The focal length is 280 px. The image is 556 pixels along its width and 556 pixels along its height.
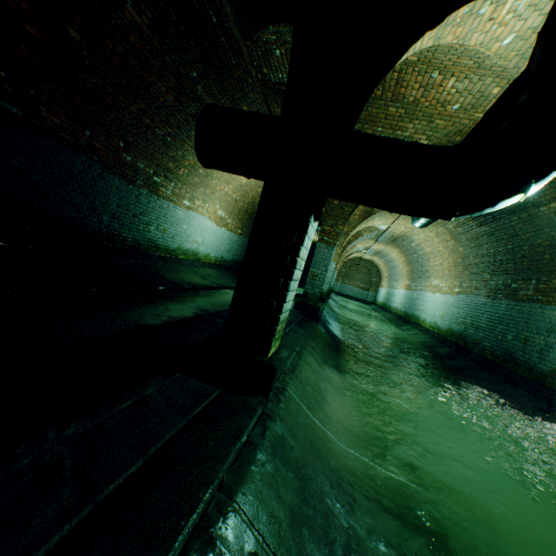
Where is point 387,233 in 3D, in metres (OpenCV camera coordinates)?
(5.74, -2.36, 14.64)

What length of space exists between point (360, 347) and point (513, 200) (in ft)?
16.4

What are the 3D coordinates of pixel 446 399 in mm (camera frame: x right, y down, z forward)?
(3068, 2212, 5074)

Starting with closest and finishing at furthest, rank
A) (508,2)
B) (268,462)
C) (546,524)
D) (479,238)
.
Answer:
(268,462) < (546,524) < (508,2) < (479,238)

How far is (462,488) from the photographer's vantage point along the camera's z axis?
98.5 inches

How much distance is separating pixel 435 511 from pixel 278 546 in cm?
146

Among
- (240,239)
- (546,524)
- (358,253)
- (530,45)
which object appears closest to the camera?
(546,524)

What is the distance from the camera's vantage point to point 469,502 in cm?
234

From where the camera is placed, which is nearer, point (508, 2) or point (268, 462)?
point (268, 462)

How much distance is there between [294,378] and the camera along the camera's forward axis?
103 inches

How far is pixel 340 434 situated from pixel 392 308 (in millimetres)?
19323

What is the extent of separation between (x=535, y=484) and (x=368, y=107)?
5992 mm

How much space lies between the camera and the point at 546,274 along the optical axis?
6012 millimetres

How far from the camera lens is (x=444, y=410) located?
14.5 feet

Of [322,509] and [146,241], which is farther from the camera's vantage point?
[146,241]

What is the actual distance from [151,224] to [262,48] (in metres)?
5.11

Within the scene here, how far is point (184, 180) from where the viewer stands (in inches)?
332

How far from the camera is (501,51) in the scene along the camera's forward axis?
11.0ft

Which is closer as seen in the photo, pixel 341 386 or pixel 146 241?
pixel 341 386

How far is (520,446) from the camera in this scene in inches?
141

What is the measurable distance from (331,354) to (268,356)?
274cm

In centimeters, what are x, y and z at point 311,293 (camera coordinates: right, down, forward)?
(85, 39, 708)

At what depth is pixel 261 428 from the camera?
65.0 inches
